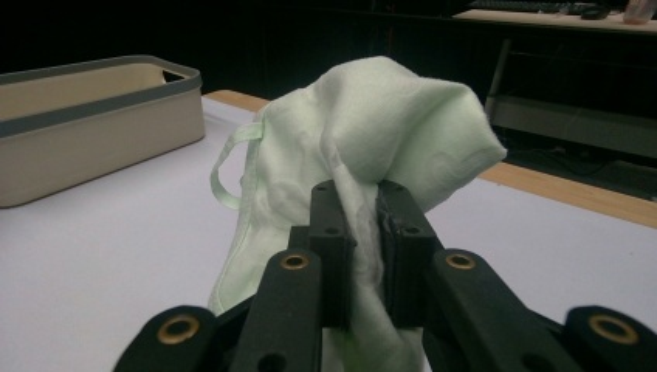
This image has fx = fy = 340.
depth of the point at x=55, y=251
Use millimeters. 290
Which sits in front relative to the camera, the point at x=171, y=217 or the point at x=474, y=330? point at x=474, y=330
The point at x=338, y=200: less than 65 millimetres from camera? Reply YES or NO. NO
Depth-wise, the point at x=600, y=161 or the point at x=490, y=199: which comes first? point at x=490, y=199
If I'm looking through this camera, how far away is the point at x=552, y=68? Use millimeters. 1451
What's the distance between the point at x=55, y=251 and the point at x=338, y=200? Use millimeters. 317
